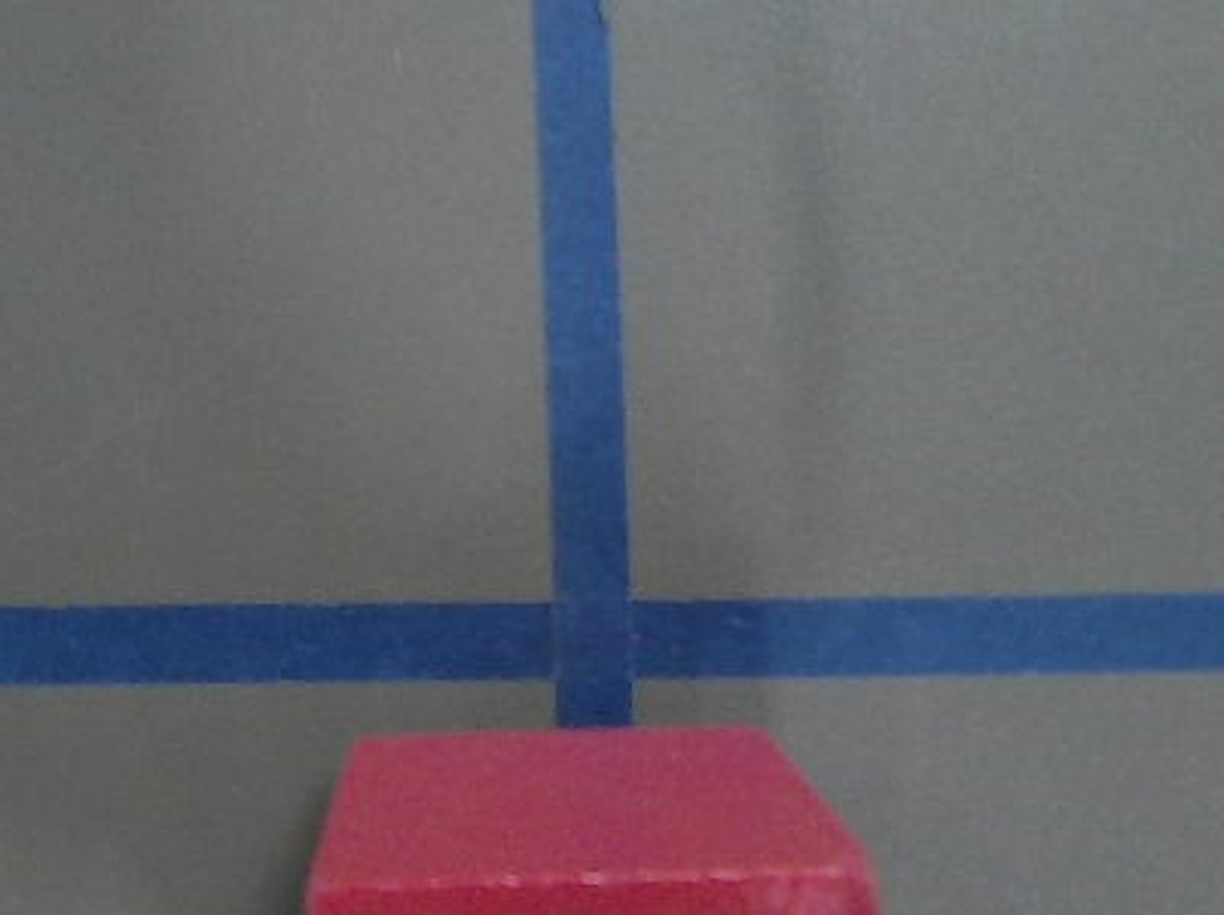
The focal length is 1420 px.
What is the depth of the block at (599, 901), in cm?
12.6
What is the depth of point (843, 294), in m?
0.187
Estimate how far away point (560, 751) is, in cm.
16.0
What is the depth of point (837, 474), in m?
0.185
